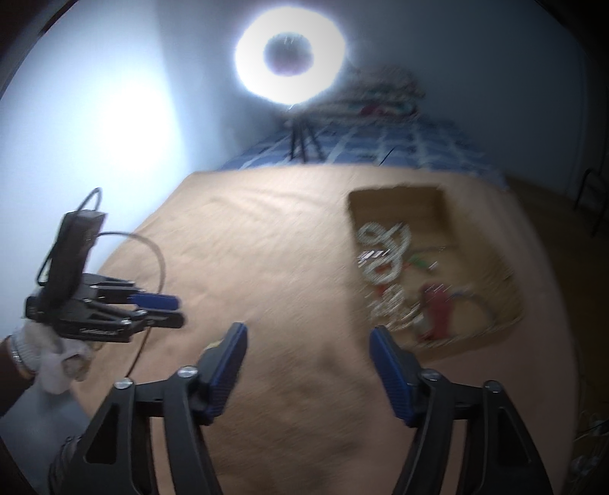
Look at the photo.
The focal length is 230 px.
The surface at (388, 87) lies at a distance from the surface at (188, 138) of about 86.9 cm.
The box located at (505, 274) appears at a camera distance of 19.5 cm.
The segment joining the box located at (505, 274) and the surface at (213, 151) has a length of 96.0 cm.
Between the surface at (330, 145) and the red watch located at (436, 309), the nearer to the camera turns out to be the red watch located at (436, 309).
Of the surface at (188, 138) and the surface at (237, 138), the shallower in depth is the surface at (188, 138).
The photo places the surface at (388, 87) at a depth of 78.0 cm.
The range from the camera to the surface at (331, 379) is 21.7 cm.
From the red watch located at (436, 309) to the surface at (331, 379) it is 12.2 cm.
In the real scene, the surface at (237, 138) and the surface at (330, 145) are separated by 42.7 cm, point to point.
